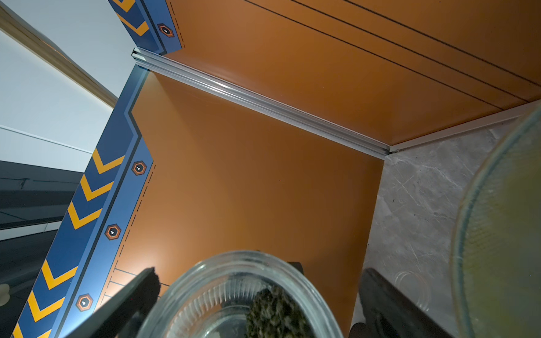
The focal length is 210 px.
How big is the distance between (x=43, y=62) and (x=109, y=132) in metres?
1.37

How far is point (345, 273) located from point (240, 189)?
1.457 feet

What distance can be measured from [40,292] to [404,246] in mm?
1022

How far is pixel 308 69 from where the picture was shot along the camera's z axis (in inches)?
20.50

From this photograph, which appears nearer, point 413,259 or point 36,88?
point 413,259

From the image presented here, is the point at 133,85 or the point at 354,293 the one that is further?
the point at 354,293

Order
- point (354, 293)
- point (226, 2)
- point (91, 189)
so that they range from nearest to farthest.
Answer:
point (226, 2), point (91, 189), point (354, 293)

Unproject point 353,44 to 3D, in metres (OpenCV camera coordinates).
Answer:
(0.165, -0.234, 0.415)

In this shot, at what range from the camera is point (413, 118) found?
23.09 inches

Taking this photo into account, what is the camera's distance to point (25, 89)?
4.152 feet

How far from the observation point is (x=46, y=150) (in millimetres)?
1557

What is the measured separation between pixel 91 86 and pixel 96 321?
7.867ft

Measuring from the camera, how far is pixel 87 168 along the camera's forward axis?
616mm

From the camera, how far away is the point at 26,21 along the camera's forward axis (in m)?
1.13

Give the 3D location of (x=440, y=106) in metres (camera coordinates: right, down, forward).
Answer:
(0.403, -0.140, 0.508)

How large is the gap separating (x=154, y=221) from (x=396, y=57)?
75.3 cm

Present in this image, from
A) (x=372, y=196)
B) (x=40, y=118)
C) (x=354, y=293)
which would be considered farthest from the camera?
(x=40, y=118)

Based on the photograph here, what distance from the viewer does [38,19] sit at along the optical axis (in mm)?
1172

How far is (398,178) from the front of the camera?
0.66 m

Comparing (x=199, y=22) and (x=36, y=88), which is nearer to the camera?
(x=199, y=22)

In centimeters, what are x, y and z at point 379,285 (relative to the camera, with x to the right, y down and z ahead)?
(4.5, 4.4, 8.8)

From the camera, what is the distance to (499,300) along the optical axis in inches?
6.15

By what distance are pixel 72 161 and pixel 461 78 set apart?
267.7 centimetres
